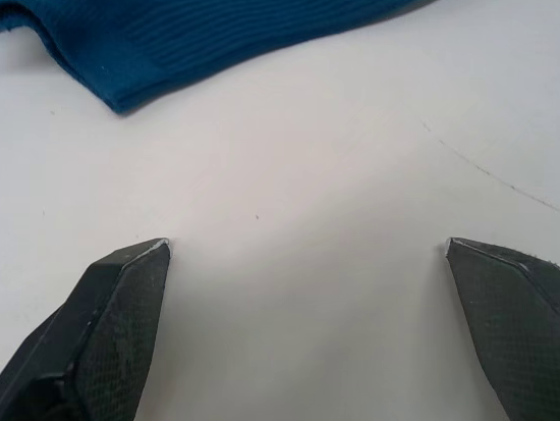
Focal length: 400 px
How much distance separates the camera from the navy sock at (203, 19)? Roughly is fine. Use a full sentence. Seen from the camera, the navy sock at (203, 19) lies at a depth of 134 millimeters.
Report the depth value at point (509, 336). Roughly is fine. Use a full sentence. In this image, the depth of point (509, 336) is roughly 74 millimeters.
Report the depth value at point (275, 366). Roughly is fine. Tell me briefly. Point (275, 366) appears at a camera distance of 91 millimeters.
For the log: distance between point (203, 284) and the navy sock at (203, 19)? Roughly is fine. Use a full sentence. A straight line from point (203, 284) to the navy sock at (203, 19) would be 89 millimeters long.
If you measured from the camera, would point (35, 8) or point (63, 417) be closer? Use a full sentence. Of point (35, 8) and point (63, 417), nearest the camera position is point (63, 417).
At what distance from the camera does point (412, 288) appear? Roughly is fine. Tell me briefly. The distance from the camera to point (412, 288) is 100 millimeters.
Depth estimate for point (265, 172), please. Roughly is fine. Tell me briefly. The scene depth at point (265, 172) is 116 millimeters.
